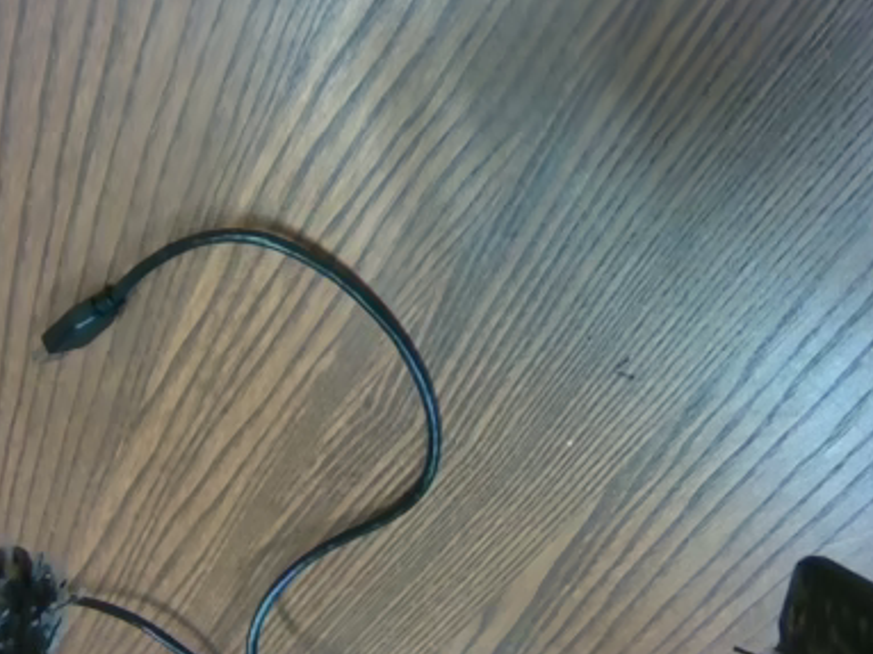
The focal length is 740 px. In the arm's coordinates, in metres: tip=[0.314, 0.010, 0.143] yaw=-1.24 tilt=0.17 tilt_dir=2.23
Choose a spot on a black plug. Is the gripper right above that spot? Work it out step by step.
Black plug: pixel (92, 315)
Spot straight below the gripper: (509, 204)
Error right in the image ~ -0.153 m
Error up in the image ~ -0.052 m
Image right, in the arm's axes = (cos(yaw), sin(yaw)) = (cos(-1.24), sin(-1.24)) = (0.325, -0.946)
Image up, in the arm's axes = (-sin(yaw), cos(yaw)) = (0.946, 0.325)
Move = error right * image right + error up * image up = -0.153 * (0.325, -0.946) + (-0.052) * (0.946, 0.325) = (-0.099, 0.128) m
Goal = tip + move = (0.314, 0.010) + (-0.099, 0.128) = (0.215, 0.138) m
Length of the move = sqrt((-0.099)**2 + 0.128**2) = 0.162 m
Lined up (within 0.02 m)? 0.162 >= 0.02, so no
